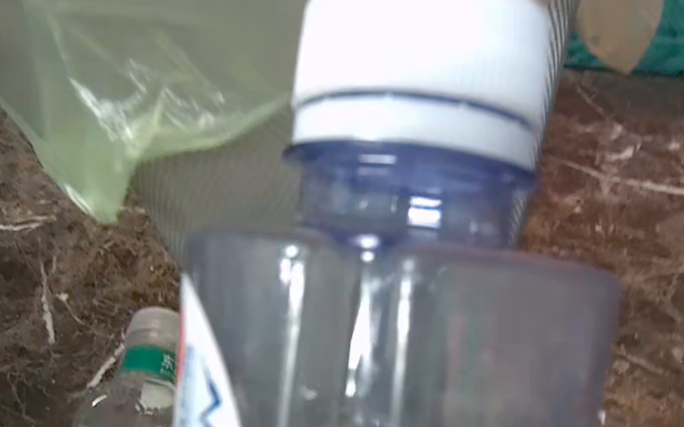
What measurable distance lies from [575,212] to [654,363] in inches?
4.92

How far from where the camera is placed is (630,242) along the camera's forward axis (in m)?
0.42

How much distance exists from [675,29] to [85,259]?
0.55 m

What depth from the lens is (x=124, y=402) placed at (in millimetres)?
321

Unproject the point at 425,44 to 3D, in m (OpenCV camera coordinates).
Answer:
(0.009, -0.016, 0.065)

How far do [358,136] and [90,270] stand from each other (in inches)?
17.93

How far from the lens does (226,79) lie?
6.62 inches

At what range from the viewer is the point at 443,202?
0.07 m

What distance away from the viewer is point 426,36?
0.07 meters

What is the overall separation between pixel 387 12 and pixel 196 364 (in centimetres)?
4.0

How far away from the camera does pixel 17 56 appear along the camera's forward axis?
18.4 cm

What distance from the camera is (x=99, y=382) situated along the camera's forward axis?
394mm

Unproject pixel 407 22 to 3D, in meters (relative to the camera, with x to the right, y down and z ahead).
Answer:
(0.007, -0.018, 0.065)

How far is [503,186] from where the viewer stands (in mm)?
68

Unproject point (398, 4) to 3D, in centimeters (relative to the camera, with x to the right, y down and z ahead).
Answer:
(0.6, -2.0, 6.6)

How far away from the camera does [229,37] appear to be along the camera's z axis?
0.15 metres
